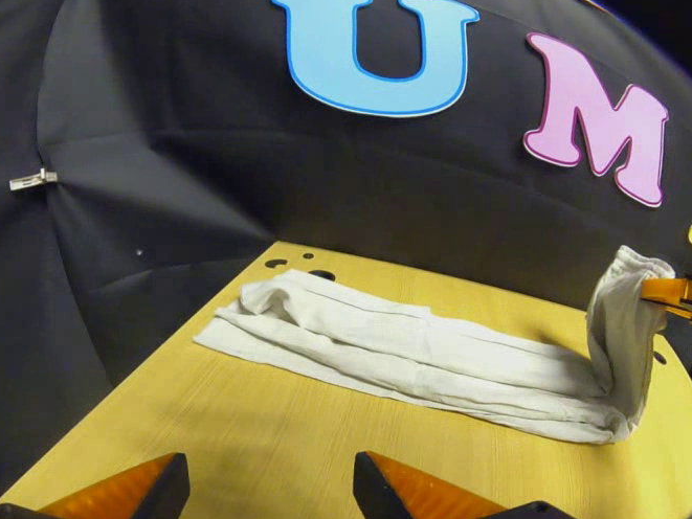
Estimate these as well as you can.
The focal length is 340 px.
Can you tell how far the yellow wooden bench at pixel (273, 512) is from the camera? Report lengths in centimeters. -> 20.7 cm.
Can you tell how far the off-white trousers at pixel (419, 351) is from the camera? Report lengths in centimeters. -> 42.8 cm.
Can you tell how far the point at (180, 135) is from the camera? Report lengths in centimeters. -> 57.1 cm.
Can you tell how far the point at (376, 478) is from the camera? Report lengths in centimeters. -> 10.9 cm.
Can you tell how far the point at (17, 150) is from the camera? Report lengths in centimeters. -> 35.9 cm.
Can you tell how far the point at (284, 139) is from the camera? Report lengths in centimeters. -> 56.9 cm.
